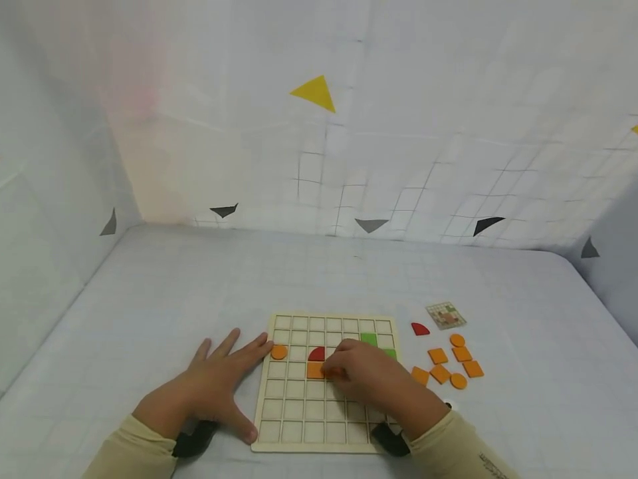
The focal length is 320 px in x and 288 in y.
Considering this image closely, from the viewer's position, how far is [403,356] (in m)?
0.511

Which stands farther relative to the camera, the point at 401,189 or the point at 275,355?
the point at 401,189

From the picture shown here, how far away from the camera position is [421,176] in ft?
1.983

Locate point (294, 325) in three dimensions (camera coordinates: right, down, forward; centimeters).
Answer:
(-4.1, 16.2, 54.0)

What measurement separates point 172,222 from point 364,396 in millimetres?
561

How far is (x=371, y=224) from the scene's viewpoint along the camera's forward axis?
0.705m

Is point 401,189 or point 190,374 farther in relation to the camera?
point 401,189

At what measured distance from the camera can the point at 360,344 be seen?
448 mm

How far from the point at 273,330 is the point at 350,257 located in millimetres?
248

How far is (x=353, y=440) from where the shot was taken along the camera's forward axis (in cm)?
41.5

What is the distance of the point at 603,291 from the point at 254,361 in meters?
0.731

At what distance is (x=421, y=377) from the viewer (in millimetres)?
487

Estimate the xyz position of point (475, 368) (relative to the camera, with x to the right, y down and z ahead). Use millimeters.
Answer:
(256, 233, 506)

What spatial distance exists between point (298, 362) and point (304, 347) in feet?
0.095

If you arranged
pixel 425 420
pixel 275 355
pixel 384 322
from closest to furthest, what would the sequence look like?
pixel 425 420, pixel 275 355, pixel 384 322

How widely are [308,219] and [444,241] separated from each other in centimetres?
32.7

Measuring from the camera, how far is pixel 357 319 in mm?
562

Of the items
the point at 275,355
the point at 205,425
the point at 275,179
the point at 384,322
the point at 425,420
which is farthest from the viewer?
the point at 275,179

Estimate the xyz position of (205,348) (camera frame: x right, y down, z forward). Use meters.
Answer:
(-0.174, 0.186, 0.489)

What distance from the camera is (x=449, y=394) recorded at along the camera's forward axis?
47.1cm

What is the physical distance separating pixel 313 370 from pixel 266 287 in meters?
0.189

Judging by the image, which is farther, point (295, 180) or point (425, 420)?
point (295, 180)

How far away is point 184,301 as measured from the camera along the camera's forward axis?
1.830ft
